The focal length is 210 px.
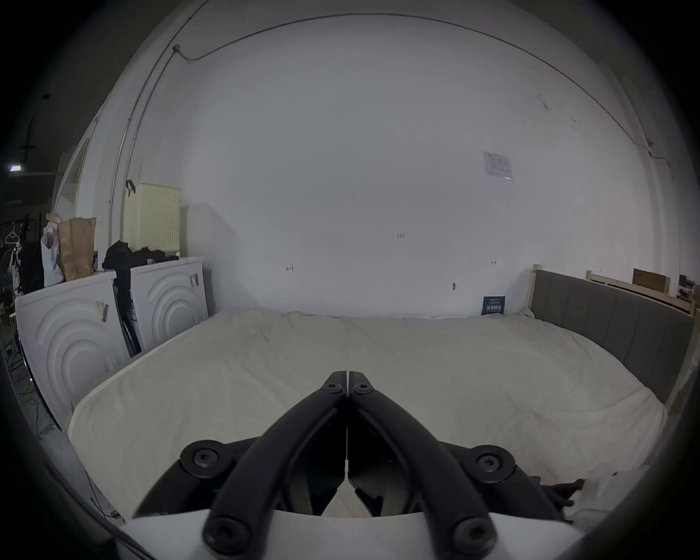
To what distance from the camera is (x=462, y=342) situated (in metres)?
0.78

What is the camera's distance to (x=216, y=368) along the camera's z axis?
554mm

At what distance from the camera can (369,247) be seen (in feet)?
3.77

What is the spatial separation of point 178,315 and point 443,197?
5.464ft

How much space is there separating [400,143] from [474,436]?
4.439ft

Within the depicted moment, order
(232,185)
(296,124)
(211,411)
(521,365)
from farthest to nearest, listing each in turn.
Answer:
1. (232,185)
2. (296,124)
3. (521,365)
4. (211,411)

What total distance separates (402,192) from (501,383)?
1027 millimetres

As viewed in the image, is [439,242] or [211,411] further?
[439,242]

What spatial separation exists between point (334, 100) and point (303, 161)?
18.92 inches

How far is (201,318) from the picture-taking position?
3.662 ft

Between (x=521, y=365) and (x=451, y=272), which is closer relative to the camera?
(x=521, y=365)

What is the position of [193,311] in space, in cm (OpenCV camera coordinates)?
(-96.9, 18.4, 103.6)

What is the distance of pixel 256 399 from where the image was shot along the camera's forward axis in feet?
1.49

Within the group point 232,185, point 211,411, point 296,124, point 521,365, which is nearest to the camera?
point 211,411

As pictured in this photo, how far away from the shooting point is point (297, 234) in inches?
46.12

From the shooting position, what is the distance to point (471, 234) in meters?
1.08

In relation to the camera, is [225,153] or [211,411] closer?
[211,411]

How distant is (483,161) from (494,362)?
1164mm

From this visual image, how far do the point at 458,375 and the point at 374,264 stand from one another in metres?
0.75

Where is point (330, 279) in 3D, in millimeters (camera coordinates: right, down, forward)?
(-115, -8, 1197)

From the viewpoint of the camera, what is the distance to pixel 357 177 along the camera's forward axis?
108.6cm

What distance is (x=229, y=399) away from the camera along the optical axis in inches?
17.00

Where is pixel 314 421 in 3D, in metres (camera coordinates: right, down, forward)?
(-0.013, 0.051, 0.065)
